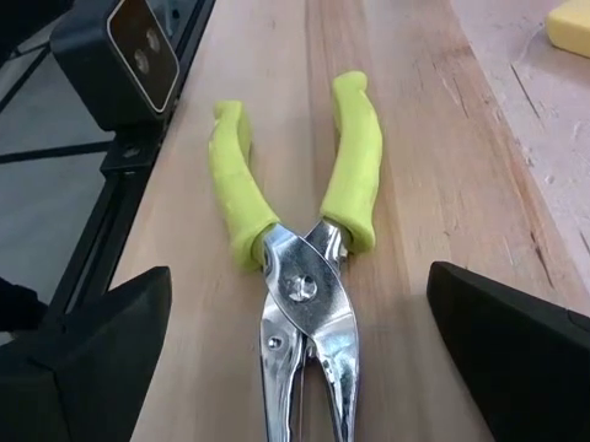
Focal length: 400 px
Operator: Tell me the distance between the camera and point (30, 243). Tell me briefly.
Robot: Depth: 122.4 cm.
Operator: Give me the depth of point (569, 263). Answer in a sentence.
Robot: It's 11.2 cm away.
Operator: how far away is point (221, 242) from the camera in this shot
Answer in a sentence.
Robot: It's roughly 13.5 cm from the lens.
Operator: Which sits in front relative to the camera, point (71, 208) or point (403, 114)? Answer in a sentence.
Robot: It looks like point (403, 114) is nearer.
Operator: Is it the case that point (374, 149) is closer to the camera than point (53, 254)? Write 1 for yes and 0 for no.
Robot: 1
